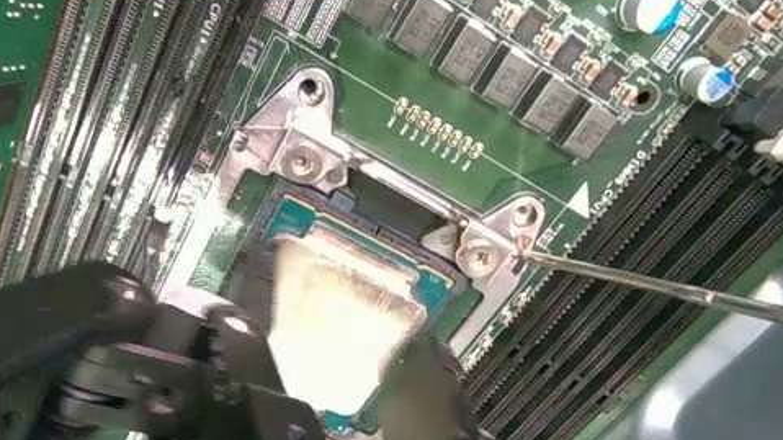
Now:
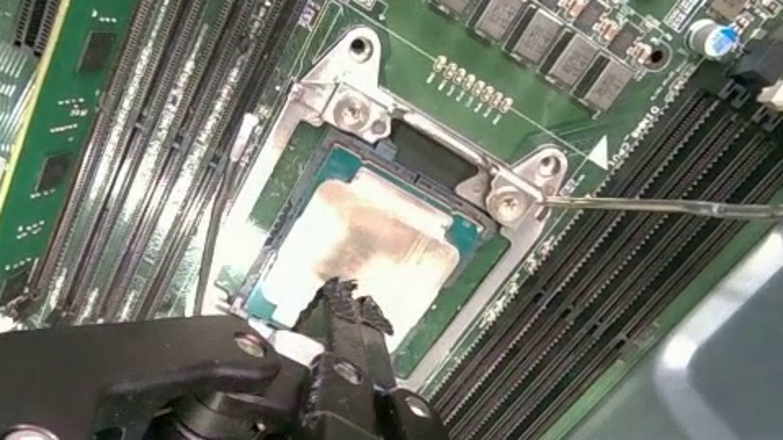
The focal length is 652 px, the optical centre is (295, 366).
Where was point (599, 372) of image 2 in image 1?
[580, 426]
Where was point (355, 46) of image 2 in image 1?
[305, 87]
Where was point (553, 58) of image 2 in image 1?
[527, 101]
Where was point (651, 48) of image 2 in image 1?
[637, 88]
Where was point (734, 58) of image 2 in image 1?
[730, 101]
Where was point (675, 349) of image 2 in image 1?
[661, 404]
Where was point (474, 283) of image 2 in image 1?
[444, 339]
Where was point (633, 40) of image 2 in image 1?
[617, 80]
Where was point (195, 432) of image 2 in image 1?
moved
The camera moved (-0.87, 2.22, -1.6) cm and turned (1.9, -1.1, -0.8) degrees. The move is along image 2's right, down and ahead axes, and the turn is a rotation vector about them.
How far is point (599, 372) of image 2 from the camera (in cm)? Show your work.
Match in image 1: (580, 426)
Lens distortion: small
Corrected for the turn = (580, 426) rotated by (-1.9, 1.1, 0.8) degrees = (595, 453)
Parallax in y = 453 − 372 = 81 px
Pixels from centre = 453 − 366 = 87 px
Depth = (focal length × move down − pixels from centre × move ahead) ÷ parallax = (652 × 2.22 − 87 × (-1.6)) ÷ 81 = (1447.44 − (-139.2)) ÷ 81 = 1586.64 ÷ 81 = 19.6 cm
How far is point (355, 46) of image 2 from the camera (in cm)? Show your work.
Match in image 1: (305, 87)
Lens distortion: small
Corrected for the turn = (305, 87) rotated by (-1.9, 1.1, 0.8) degrees = (321, 112)
Parallax in y = 112 − 46 = 66 px
Pixels from centre = 112 − 366 = -254 px
Depth = (focal length × move down − pixels from centre × move ahead) ÷ parallax = (652 × 2.22 − (-254) × (-1.6)) ÷ 66 = (1447.44 − 406.4) ÷ 66 = 1041.04 ÷ 66 = 15.8 cm
